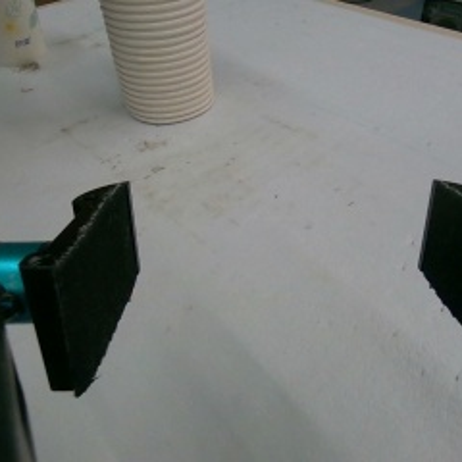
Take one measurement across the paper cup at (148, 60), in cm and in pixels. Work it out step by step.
Actual span ≈ 6.8 cm
Endpoints: (115, 63), (209, 55)
Span in pixels = √((209 − 115)² + (63 − 55)²) = 94 px
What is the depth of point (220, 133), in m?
0.31
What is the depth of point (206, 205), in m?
0.25
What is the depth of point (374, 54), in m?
0.40
